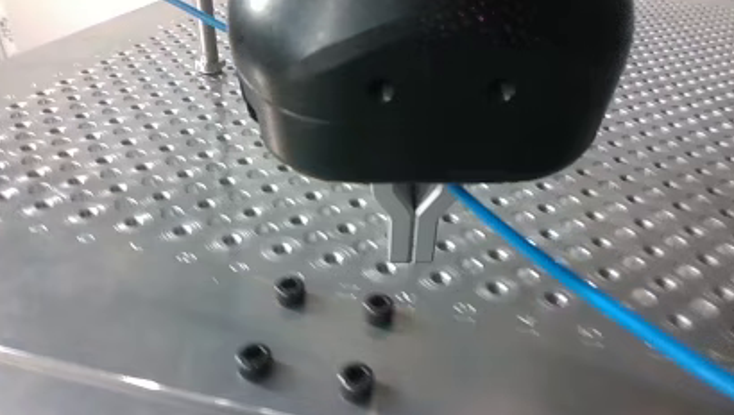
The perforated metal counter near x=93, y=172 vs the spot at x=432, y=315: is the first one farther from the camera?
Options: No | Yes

Yes

